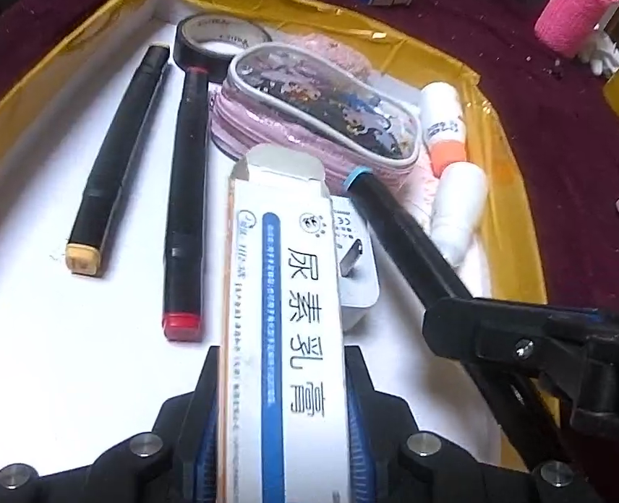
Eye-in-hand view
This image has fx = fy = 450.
I'd like the distance from the camera to the point at (126, 465). Reply in plain English.
Answer: The distance from the camera to the point at (126, 465) is 7 cm.
does the tape roll at (215, 36) sit closer to the lens than the long white carton at (287, 336) does
Return a boolean.
Answer: false
How far into the scene is the point at (79, 371), counting from the camera? Reply in plain English.
Answer: The point at (79, 371) has a depth from the camera of 13 cm.
